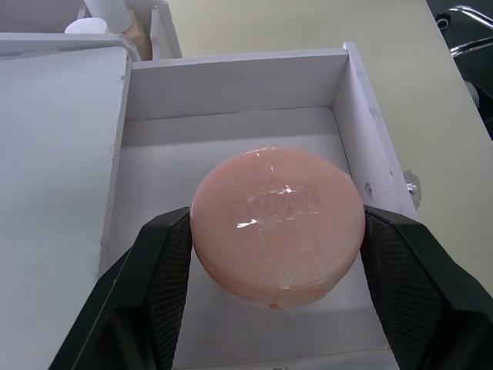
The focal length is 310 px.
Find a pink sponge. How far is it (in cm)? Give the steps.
Position in the image: (277, 223)
Endpoints: (193, 198), (357, 252)
Apparent span = sqrt((357 - 193)**2 + (252 - 198)**2) = 173 px
True span ~ 5.2 cm
Distance from the camera = focal length * true span / apparent span = 310 * 5.2 / 173 = 9.3 cm
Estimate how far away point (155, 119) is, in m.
0.170
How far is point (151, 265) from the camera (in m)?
0.066
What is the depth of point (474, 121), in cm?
24.9
